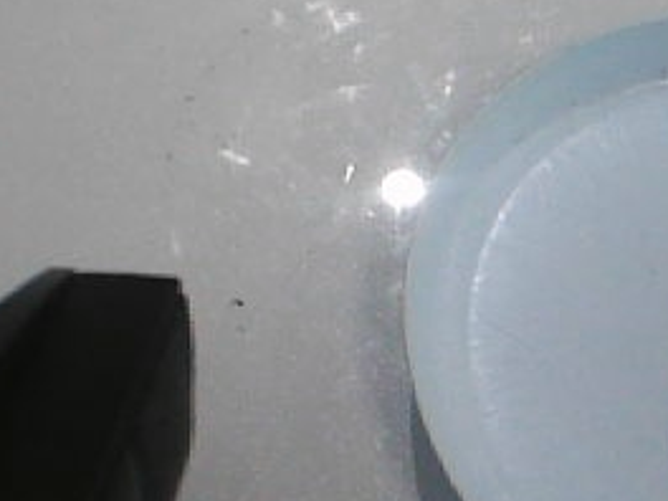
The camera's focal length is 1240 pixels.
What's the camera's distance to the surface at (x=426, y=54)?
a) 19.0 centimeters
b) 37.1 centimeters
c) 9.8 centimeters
b
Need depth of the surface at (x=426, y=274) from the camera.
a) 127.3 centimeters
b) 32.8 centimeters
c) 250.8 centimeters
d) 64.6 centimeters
b
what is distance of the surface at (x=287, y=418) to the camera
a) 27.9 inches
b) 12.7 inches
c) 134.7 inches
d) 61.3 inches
b
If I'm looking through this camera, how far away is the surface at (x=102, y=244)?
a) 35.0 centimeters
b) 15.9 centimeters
a
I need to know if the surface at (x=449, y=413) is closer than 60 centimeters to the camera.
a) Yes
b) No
a
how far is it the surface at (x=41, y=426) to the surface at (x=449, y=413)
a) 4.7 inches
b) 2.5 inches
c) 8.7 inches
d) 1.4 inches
c
